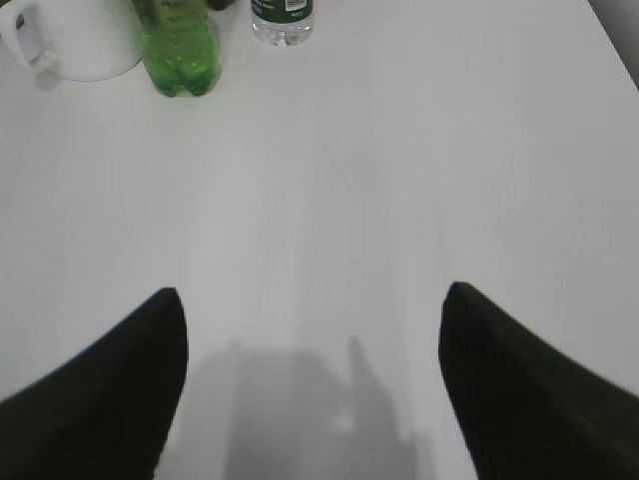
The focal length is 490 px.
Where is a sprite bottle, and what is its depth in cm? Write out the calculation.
Location: (181, 51)
Opposite edges: (142, 52), (214, 39)
Size in the image = sqrt((214 - 142)^2 + (52 - 39)^2) = 73 px
Real size ≈ 5.4 cm
Distance from the camera = focal length * real size / size in the image = 490 * 5.4 / 73 = 36.2 cm
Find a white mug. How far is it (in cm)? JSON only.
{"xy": [75, 41], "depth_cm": 37.2}
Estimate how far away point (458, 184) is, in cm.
35.2
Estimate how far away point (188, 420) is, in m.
0.264
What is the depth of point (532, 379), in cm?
7.8
